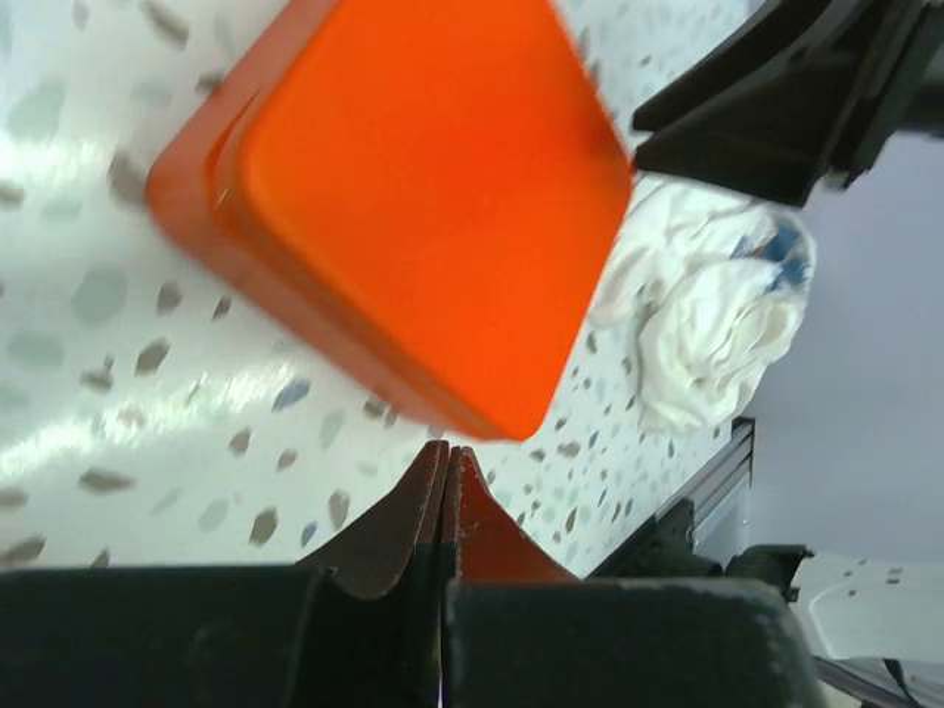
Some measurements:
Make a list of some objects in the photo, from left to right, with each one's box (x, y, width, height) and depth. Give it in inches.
orange plastic box: [148, 0, 483, 440], 8.5 in
white cloth: [589, 178, 227, 256], 18.9 in

